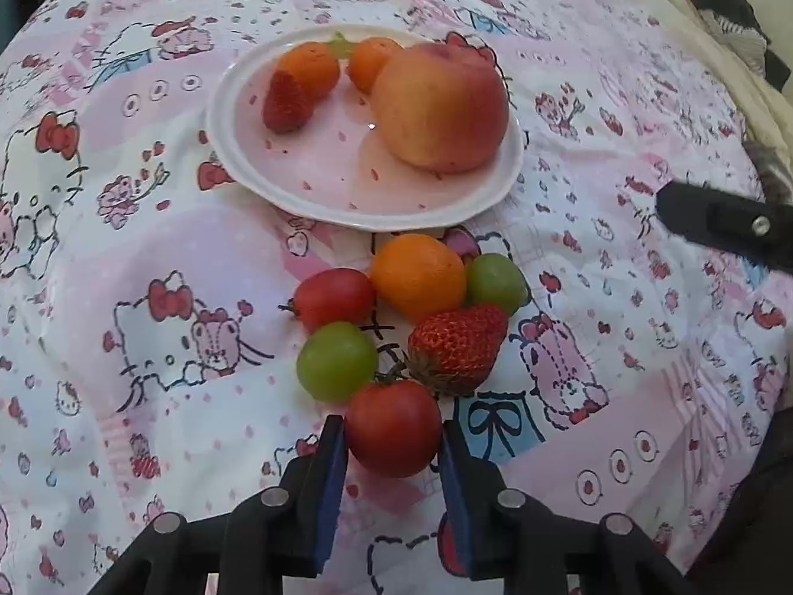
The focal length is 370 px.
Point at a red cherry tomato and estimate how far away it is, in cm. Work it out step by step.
Location: (394, 428)
Endpoints: (345, 433), (440, 419)
Span in the image = √((440 − 345)² + (433 − 419)²) = 96 px
Actual span ≈ 3.0 cm
Depth = focal length × actual span / span in the image = 370 × 3.0 / 96 = 11.6 cm
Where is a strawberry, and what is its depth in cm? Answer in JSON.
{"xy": [284, 102], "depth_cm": 17.4}
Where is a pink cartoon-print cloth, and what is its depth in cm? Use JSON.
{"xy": [92, 312], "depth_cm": 12.7}
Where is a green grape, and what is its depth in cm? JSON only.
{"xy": [336, 361], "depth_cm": 14.0}
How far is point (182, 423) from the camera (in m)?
0.139
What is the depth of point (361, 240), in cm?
18.1
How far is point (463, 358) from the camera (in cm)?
13.5
